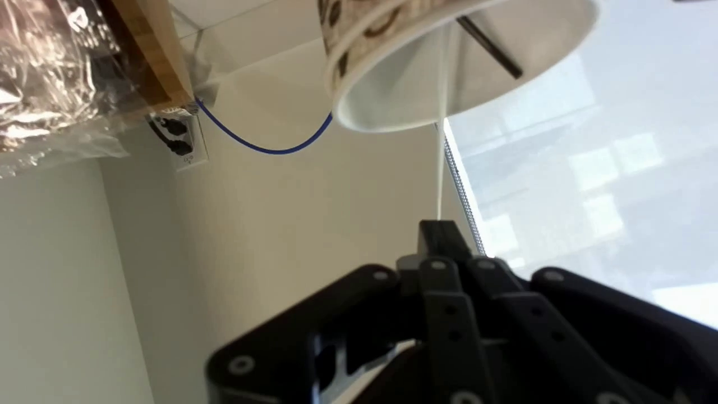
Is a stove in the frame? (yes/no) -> no
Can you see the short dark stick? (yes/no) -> yes
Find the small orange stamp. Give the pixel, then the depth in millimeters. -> I don't see a small orange stamp.
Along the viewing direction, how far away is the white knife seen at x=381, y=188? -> I don't see the white knife anywhere in the frame.
